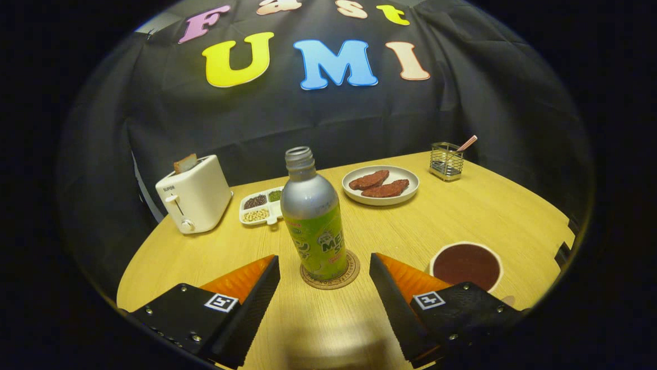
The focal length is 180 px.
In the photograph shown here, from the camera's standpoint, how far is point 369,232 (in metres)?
0.311

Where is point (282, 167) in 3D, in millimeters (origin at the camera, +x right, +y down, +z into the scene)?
(-178, -81, 701)

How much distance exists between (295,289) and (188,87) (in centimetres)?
84.2

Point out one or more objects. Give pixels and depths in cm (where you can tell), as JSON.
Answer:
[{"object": "wire holder", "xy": [446, 160]}, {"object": "wooden table", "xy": [493, 212]}, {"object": "silver bottle", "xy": [313, 215], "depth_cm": 16.0}, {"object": "white toaster", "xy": [193, 193], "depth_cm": 31.1}, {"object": "round cork coaster", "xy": [331, 277], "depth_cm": 21.7}, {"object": "white cup", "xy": [465, 265]}]

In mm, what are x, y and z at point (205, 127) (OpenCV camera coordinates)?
(-478, -256, 563)

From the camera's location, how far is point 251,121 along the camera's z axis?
0.609m

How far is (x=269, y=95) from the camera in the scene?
1.933 feet

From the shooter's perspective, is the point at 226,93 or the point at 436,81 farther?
the point at 436,81

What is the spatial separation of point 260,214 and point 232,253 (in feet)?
0.435

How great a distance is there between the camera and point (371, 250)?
0.267 meters

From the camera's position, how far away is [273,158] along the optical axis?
67.8cm

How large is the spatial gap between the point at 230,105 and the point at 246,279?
2.299 feet

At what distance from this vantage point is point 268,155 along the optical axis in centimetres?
67.0

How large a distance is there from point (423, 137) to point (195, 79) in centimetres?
108.2

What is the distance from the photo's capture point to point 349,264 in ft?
0.800

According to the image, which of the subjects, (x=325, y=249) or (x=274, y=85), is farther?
(x=274, y=85)

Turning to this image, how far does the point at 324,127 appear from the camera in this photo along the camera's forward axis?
2.246 feet
